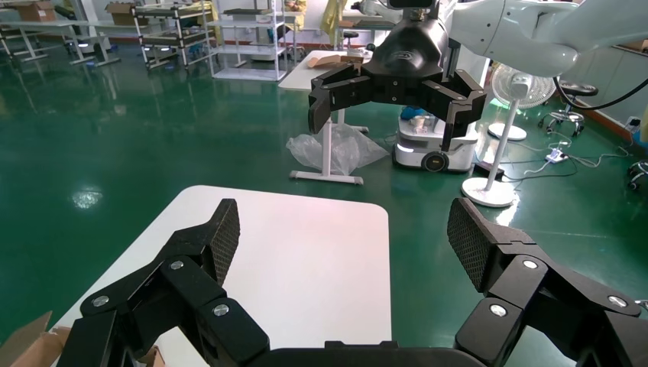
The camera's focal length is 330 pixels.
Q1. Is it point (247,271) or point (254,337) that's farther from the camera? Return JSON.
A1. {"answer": "point (247,271)"}

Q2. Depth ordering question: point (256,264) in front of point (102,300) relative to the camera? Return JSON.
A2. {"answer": false}

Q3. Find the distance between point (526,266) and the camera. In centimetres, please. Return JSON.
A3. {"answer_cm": 10.3}

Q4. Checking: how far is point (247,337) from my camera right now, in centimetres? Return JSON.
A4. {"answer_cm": 7.8}

